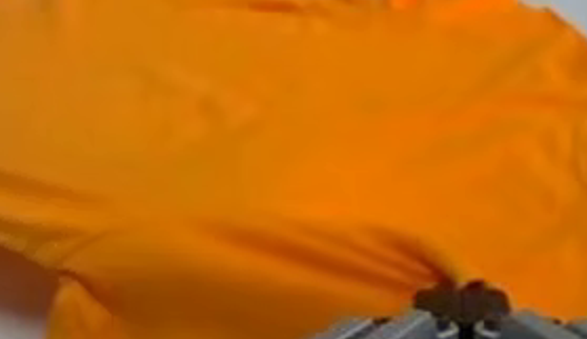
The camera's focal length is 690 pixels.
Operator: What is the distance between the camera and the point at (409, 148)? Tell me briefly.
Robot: Around 37.5 centimetres.
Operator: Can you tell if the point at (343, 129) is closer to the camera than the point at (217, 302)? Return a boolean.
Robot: False
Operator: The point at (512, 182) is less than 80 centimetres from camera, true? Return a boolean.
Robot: True
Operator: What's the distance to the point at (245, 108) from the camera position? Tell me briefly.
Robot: Depth: 42.3 centimetres.
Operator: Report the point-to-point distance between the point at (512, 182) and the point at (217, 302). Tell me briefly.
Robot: Approximately 16.1 centimetres.
